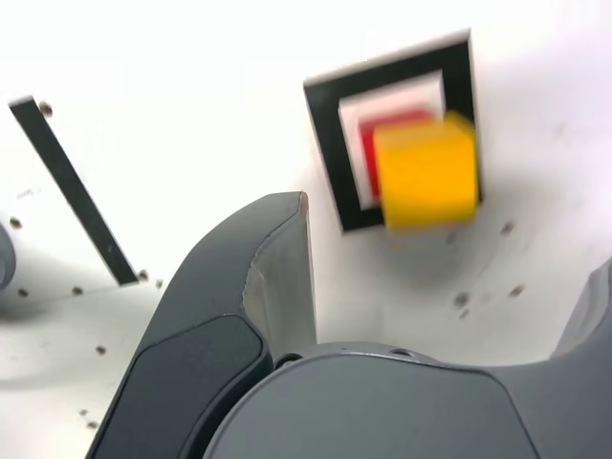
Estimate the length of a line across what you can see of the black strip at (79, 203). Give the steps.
Real size ~ 14.8 cm
Endpoints: (20, 100), (126, 283)
Size in pixels = sqrt((126 - 20)**2 + (283 - 100)**2) = 211 px
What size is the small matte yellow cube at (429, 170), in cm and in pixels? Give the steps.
Real size ~ 4.1 cm
Endpoints: (379, 176), (477, 165)
Size in pixels = sqrt((477 - 379)**2 + (176 - 165)**2) = 99 px
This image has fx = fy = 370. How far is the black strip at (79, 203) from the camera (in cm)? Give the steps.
Distance = focal length * real size / size in pixels = 370 * 14.8 / 211 = 26.0 cm
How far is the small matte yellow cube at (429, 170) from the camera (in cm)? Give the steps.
Distance = focal length * real size / size in pixels = 370 * 4.1 / 99 = 15.3 cm
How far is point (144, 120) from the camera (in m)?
0.24
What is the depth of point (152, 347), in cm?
7.2
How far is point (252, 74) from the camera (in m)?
0.23
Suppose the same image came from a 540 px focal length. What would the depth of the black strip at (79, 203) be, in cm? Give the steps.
Distance = focal length * real size / size in pixels = 540 * 14.8 / 211 = 37.9 cm
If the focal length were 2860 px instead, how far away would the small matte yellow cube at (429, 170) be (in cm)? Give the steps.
Distance = focal length * real size / size in pixels = 2860 * 4.1 / 99 = 118.4 cm
